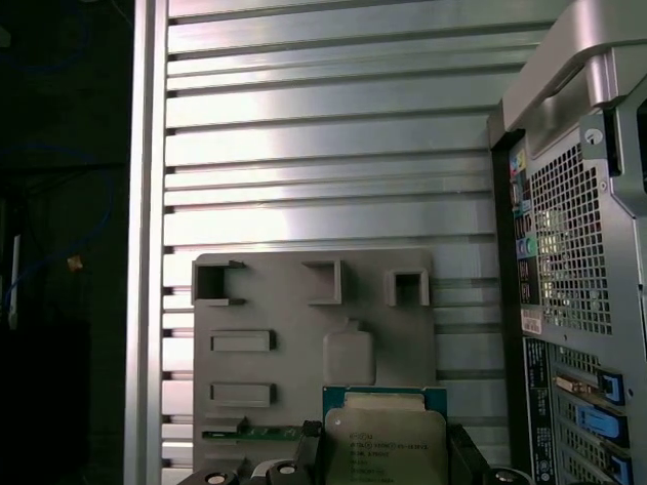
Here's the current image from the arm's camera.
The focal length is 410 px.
[INFO] far object point x=413, y=417 vs point x=390, y=310: Point x=390, y=310
[INFO] distance to point x=116, y=244 minus distance to point x=349, y=430: 117.6 centimeters
[INFO] the green memory stick at x=251, y=434 depth (from camera): 34.4 centimeters
